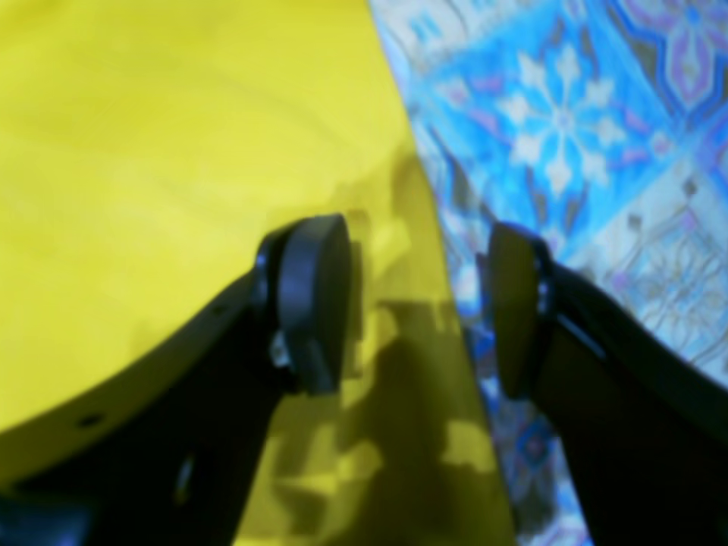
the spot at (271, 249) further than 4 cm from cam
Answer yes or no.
yes
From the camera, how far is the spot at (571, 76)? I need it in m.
approximately 0.165 m
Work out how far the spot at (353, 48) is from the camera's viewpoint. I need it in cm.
approximately 14.8 cm
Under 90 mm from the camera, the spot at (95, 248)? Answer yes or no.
no
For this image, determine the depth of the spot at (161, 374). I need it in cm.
approximately 6.8 cm
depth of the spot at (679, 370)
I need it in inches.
approximately 2.3 in
